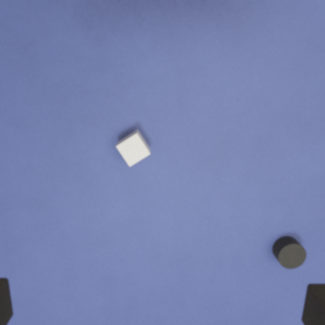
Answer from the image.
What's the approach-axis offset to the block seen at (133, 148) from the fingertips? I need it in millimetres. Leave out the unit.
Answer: 293
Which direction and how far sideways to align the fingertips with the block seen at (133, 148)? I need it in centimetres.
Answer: left 3.0
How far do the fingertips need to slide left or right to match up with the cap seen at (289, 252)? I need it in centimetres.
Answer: right 17.4
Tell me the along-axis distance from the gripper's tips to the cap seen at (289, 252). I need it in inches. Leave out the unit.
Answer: 12.0
